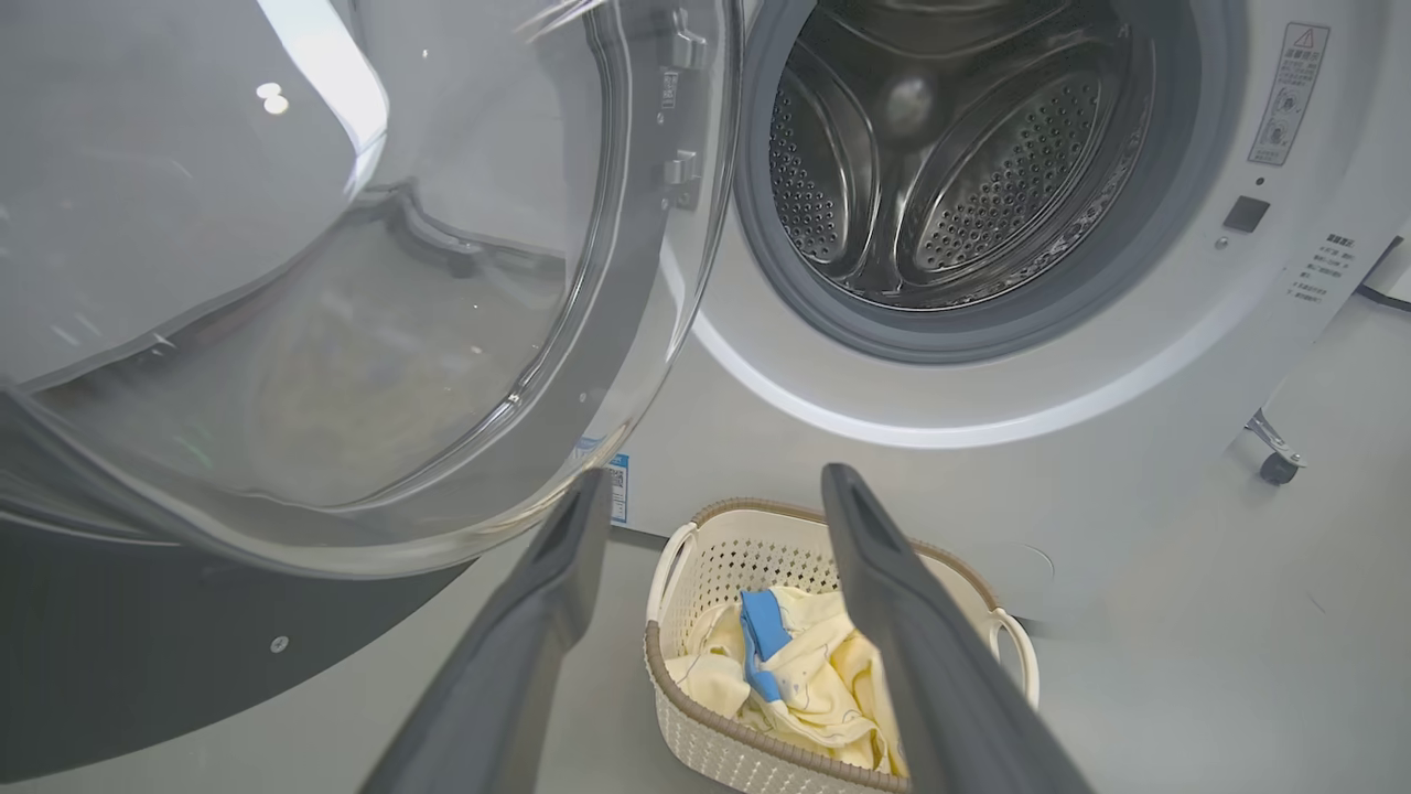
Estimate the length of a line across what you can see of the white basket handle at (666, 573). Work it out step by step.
Physical span ≈ 8.5 cm
Opposite edges: (647, 620), (689, 523)
Span in the image = √((689 − 647)² + (620 − 523)²) = 106 px
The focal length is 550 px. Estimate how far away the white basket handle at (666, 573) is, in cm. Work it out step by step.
Depth = focal length × physical span ÷ span in the image = 550 × 8.5 ÷ 106 = 44.1 cm
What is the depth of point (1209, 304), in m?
0.373
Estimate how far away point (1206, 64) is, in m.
0.299
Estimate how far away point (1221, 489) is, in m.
0.845
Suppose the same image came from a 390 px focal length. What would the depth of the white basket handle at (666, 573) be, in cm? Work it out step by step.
Depth = focal length × physical span ÷ span in the image = 390 × 8.5 ÷ 106 = 31.3 cm
